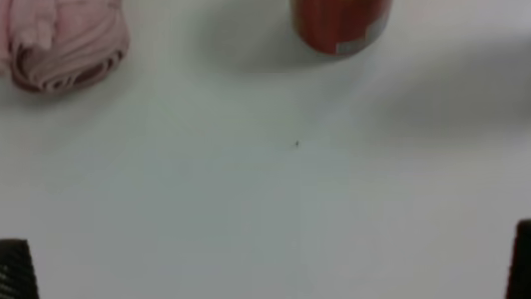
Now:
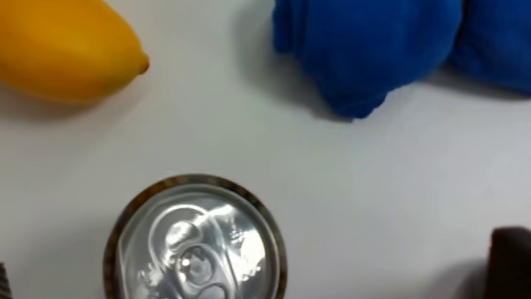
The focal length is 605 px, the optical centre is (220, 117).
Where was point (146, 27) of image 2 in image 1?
out of view
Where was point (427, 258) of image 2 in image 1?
out of view
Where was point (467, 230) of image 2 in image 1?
out of view
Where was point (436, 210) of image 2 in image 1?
out of view
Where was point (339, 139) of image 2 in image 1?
out of view
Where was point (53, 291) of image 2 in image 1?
[245, 30]
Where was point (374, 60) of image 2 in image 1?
out of view
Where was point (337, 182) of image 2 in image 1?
out of view
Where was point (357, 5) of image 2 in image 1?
out of view
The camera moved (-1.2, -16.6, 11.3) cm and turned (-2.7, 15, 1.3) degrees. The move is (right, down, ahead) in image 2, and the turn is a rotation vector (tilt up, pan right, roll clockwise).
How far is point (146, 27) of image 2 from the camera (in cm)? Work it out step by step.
In image 1: out of view, so can't triangulate
Depth by eye ~ 33.7 cm
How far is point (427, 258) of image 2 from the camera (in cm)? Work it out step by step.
In image 1: out of view, so can't triangulate
Depth by eye ~ 31.5 cm
